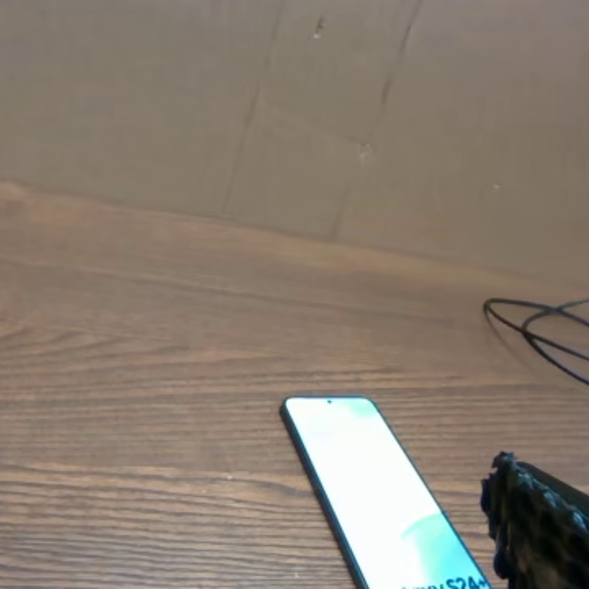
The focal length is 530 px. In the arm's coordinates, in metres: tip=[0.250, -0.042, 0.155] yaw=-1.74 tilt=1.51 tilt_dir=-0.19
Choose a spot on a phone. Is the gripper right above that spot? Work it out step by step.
Phone: pixel (403, 548)
Spot straight below the gripper: below the picture
Gap right in the picture ≈ 0.137 m
Gap up in the picture ≈ 0.116 m
Picture right, in the arm's axes = (cos(yaw), sin(yaw)) = (cos(-1.74), sin(-1.74)) = (-0.168, -0.986)
Picture up, in the arm's axes = (-sin(yaw), cos(yaw)) = (0.986, -0.168)
Move = gap right * picture right + gap up * picture up = 0.137 * (-0.168, -0.986) + 0.116 * (0.986, -0.168) = (0.091, -0.155) m
New position = tip + move = (0.250, -0.042) + (0.091, -0.155) = (0.341, -0.197) m
Distance to move = sqrt(0.091^2 + (-0.155)^2) = 0.180 m
Lined up (within 0.02 m)? 0.180 >= 0.02, so no
